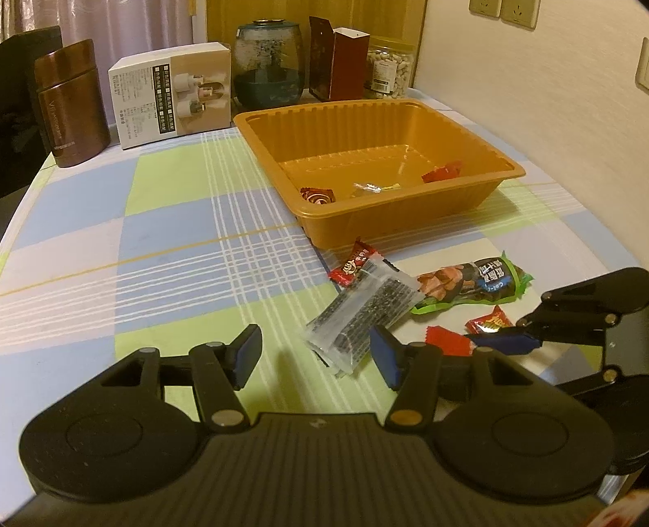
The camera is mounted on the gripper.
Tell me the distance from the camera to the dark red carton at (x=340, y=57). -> About 44.1 cm.
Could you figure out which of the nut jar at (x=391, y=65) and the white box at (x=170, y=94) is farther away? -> The nut jar.
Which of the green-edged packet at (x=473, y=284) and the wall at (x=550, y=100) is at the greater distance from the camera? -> The wall.
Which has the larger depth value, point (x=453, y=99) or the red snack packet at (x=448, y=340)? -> Point (x=453, y=99).
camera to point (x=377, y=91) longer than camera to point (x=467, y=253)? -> Yes.
